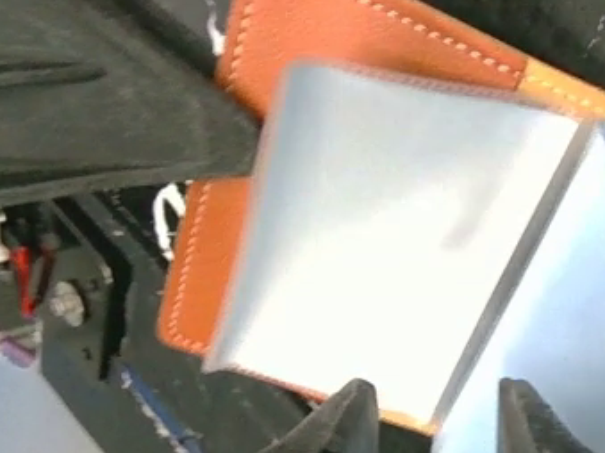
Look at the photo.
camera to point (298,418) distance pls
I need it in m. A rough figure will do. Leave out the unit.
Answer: 0.26
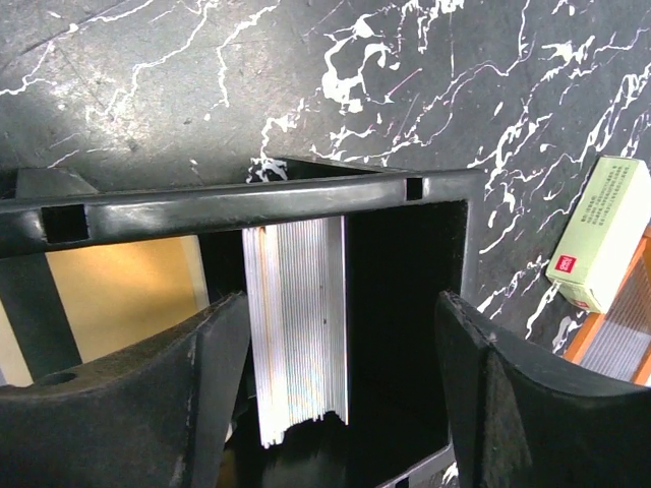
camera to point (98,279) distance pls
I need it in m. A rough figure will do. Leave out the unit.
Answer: 0.14
